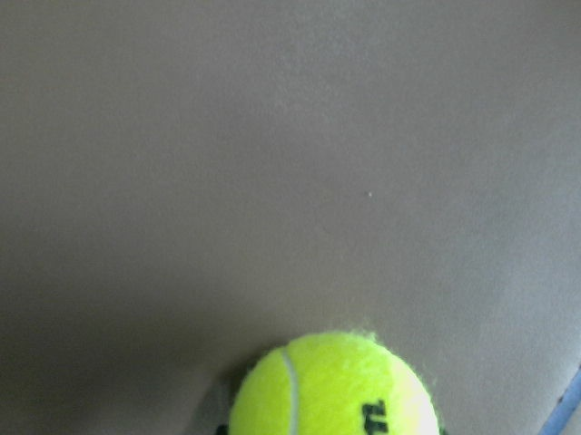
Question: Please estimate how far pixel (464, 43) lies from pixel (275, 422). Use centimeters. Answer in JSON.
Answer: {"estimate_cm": 15.4}

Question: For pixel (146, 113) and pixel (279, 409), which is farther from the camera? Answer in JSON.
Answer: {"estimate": "pixel (146, 113)"}

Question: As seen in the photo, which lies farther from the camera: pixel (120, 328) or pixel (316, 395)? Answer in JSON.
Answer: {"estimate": "pixel (120, 328)"}

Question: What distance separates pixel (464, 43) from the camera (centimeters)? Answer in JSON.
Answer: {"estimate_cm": 16.6}

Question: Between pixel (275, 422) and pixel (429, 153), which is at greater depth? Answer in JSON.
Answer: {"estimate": "pixel (429, 153)"}

